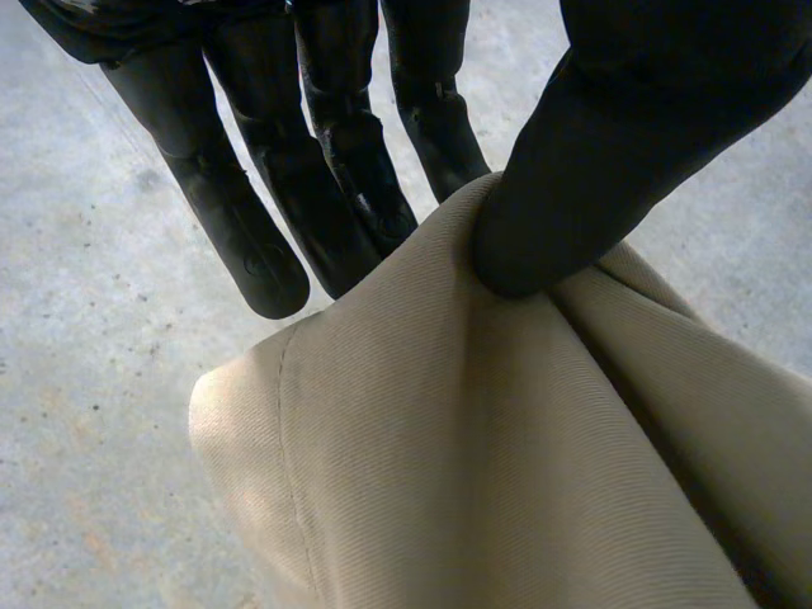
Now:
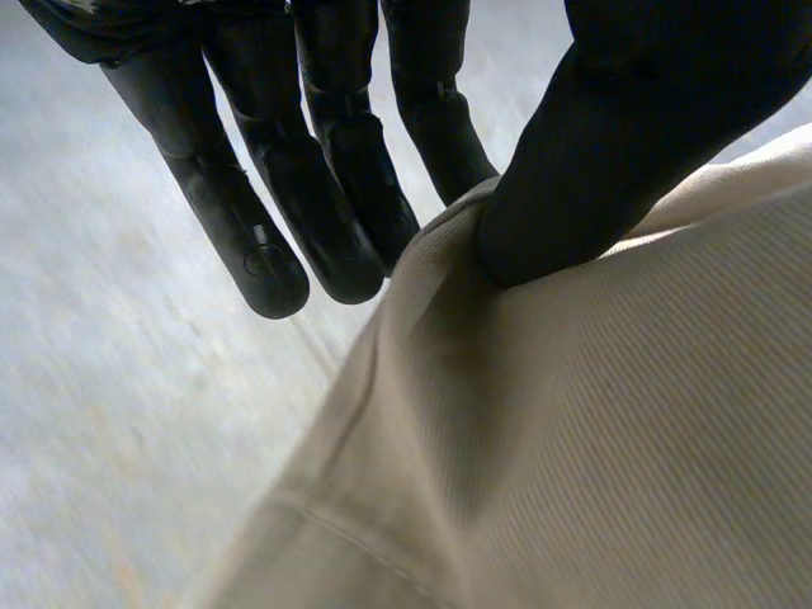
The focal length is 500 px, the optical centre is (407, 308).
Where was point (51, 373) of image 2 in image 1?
[3, 357]
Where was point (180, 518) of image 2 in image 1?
[146, 482]
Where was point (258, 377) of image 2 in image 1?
[212, 342]
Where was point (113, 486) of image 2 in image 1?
[76, 459]
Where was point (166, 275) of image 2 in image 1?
[113, 252]
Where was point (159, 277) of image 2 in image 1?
[105, 254]
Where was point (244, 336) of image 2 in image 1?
[195, 304]
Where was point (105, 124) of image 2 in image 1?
[36, 108]
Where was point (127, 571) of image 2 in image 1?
[97, 537]
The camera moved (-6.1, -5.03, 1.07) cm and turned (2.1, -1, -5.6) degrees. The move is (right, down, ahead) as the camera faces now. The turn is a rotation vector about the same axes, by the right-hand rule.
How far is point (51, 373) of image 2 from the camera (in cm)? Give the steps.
Match in image 1: (3, 357)
Lens distortion: small
Corrected for the turn = (3, 357) rotated by (-2.1, 1, 5.6) degrees = (12, 336)
Disparity in x = 12 − 51 = -39 px
Pixels from centre = 12 − 407 = -395 px
Depth = (focal length × move right − pixels from centre × move ahead) / disparity = (500 × (-6.1) − (-395) × 1.07) / (-39) = (-3050 − (-422.65)) / (-39) = -2627.35 / (-39) = 67.4 cm
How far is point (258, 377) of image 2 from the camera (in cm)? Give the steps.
Match in image 1: (212, 342)
Lens distortion: small
Corrected for the turn = (212, 342) rotated by (-2.1, 1, 5.6) degrees = (218, 341)
Disparity in x = 218 − 258 = -40 px
Pixels from centre = 218 − 407 = -189 px
Depth = (focal length × move right − pixels from centre × move ahead) / disparity = (500 × (-6.1) − (-189) × 1.07) / (-40) = (-3050 − (-202.23)) / (-40) = -2847.77 / (-40) = 71.2 cm
